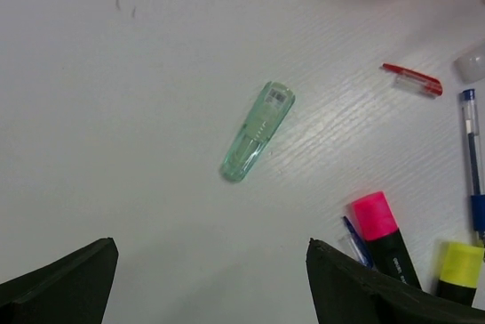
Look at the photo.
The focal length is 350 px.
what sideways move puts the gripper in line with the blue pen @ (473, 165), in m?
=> right: 0.209m
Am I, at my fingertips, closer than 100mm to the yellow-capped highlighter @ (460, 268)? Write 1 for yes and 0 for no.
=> 0
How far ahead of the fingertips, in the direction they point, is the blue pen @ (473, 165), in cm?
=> 11.9cm
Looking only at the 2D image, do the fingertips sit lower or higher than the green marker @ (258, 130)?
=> lower
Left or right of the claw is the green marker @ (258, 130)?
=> right
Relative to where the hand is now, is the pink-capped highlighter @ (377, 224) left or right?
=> right
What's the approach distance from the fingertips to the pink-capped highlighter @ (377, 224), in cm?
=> 8.0cm
